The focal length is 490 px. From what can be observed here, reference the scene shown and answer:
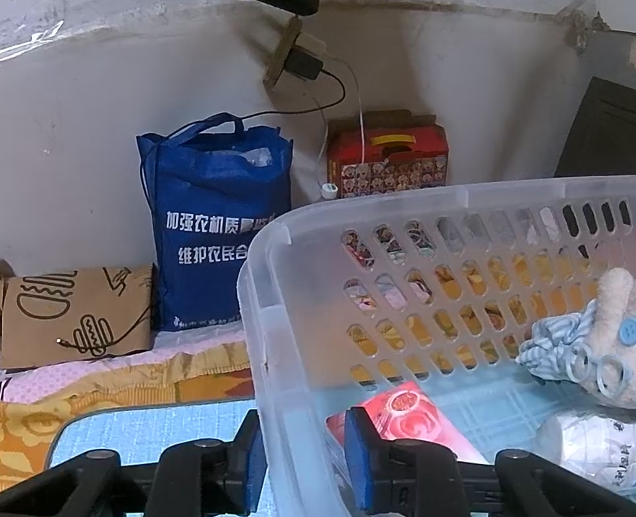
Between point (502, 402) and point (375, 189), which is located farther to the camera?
point (375, 189)

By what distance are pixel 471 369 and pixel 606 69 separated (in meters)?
1.207

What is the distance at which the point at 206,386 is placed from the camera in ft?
2.200

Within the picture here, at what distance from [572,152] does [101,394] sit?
3.987 ft

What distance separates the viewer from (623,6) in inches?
37.83

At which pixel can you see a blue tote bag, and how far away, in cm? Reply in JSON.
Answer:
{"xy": [214, 226], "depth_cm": 80.6}

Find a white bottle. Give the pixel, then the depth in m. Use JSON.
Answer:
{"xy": [610, 452], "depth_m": 0.183}

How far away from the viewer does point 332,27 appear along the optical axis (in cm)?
88.4

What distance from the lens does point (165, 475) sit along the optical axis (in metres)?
0.081

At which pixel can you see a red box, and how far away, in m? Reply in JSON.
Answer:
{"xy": [387, 161], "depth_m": 0.996}

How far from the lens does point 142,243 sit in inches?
36.50

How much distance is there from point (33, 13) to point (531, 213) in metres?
0.836

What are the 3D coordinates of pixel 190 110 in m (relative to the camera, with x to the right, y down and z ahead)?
(-0.232, -0.276, 0.851)

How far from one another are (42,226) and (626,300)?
3.046 feet

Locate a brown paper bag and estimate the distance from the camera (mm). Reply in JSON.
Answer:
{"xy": [76, 318], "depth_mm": 825}

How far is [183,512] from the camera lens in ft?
0.229

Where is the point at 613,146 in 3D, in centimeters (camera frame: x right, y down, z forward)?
(73.4, -29.5, 103.8)

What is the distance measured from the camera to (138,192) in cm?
88.1

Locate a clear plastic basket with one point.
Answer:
(266, 266)

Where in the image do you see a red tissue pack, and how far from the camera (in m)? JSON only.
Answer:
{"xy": [413, 413], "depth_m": 0.217}

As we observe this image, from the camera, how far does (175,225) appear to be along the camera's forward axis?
31.53 inches

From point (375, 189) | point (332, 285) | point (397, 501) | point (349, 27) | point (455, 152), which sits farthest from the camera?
point (455, 152)

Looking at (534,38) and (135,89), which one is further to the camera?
(534,38)
